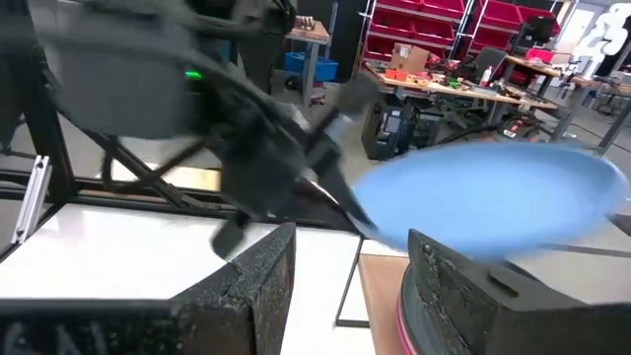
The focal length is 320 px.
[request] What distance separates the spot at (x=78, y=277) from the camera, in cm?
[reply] 47.9
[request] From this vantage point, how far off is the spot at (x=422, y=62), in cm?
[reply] 293.8
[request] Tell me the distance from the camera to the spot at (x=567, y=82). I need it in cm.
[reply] 275.6
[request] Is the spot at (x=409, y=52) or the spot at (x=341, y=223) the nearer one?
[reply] spot at (x=341, y=223)
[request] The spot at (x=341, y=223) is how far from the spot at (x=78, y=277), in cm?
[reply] 45.2
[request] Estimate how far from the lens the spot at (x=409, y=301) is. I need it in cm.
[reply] 30.0
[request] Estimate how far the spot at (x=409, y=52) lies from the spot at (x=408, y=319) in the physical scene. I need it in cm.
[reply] 311.6
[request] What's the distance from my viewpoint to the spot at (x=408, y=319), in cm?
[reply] 28.8
